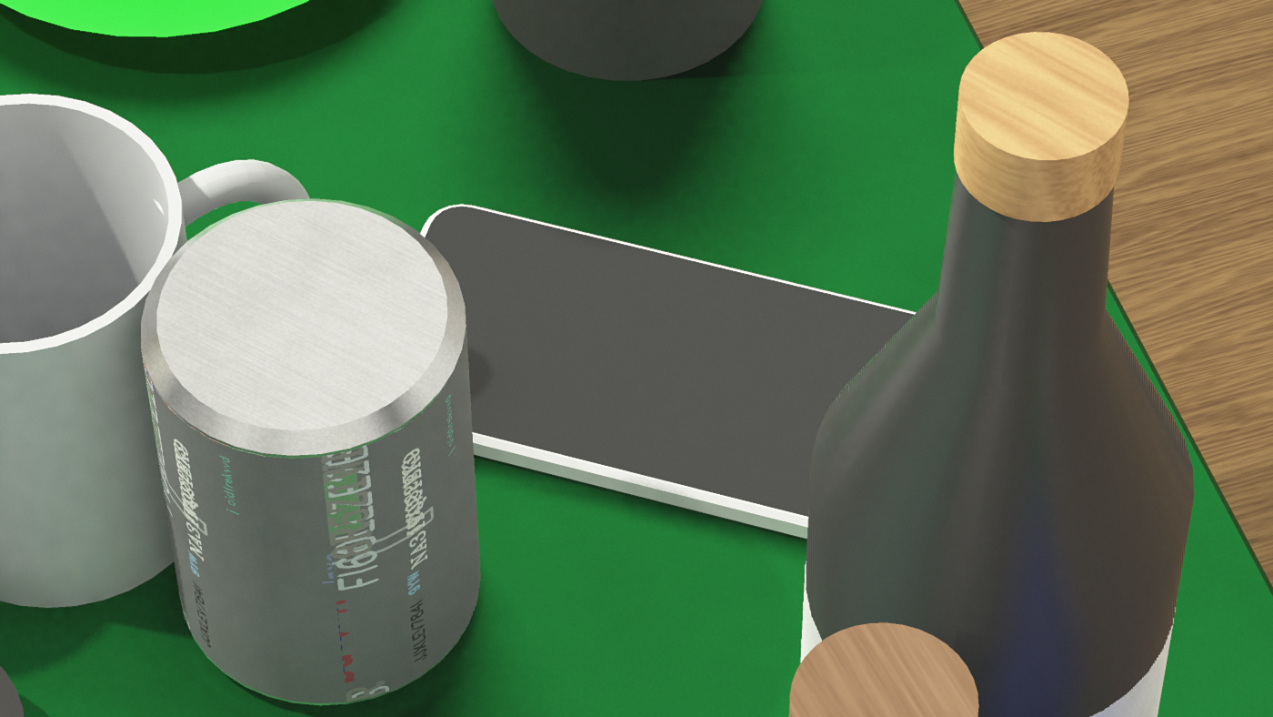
how long the can in real life

12.6 cm.

How far should the jaws open to grab the can?

7.3 cm.

So how far away from us is the bottle at pixel x=1014, y=422 in this picture?

80.3 cm.

What's the z-distance of the mug at pixel x=91, y=377 from the camera?

98.9 cm.

